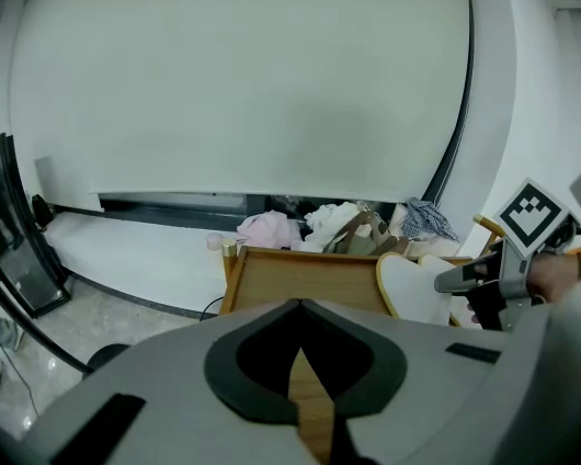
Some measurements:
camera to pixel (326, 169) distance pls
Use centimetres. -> As far as I can tell, pixel (326, 169) is 60.4 centimetres from the camera.
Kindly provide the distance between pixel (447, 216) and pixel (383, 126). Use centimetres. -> The distance from pixel (447, 216) to pixel (383, 126) is 55.3 centimetres.
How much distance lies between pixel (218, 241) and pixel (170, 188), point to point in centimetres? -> From pixel (218, 241) to pixel (170, 188) it is 30.9 centimetres.
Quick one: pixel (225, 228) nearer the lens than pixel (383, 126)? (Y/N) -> N.
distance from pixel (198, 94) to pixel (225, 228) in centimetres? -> Pixel (225, 228) lies at a distance from pixel (198, 94) of about 57.6 centimetres.
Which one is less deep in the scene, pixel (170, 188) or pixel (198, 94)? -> Checking pixel (170, 188) against pixel (198, 94), the one with less depth is pixel (198, 94).
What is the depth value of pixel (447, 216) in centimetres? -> Pixel (447, 216) lies at roughly 62.1 centimetres from the camera.
